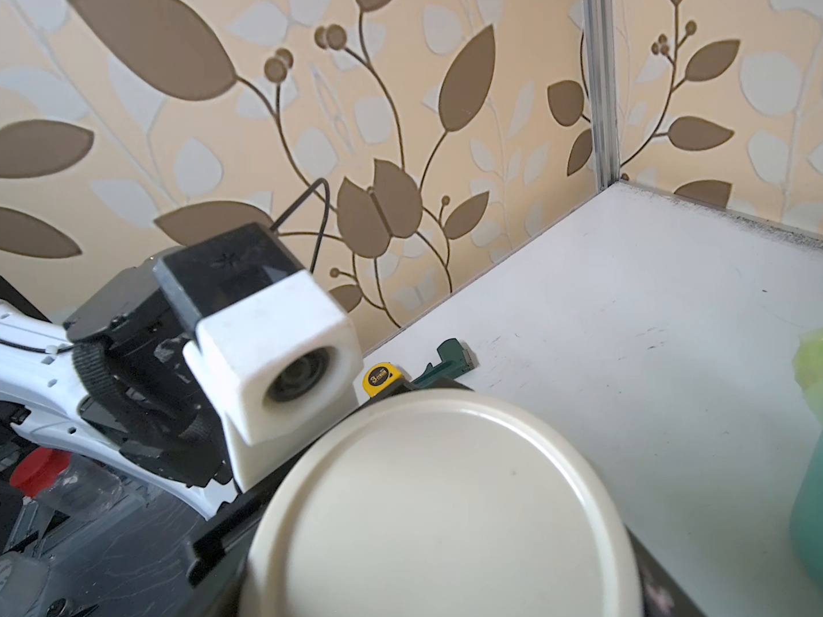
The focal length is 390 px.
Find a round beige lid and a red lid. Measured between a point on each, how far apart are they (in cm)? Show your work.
Round beige lid: pixel (441, 554), depth ≈ 8.2 cm
Red lid: pixel (35, 473), depth ≈ 60.0 cm
Offset in the image plane ≈ 64.4 cm
Depth offset = 60.0 - 8.2 = 51.8 cm
Straight-line distance = √(offset in the image plane² + depth offset²) = √(64.4² + 51.8²) = 82.6 cm
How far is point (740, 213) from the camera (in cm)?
61.8
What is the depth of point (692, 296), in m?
0.528
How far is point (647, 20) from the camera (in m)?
0.599
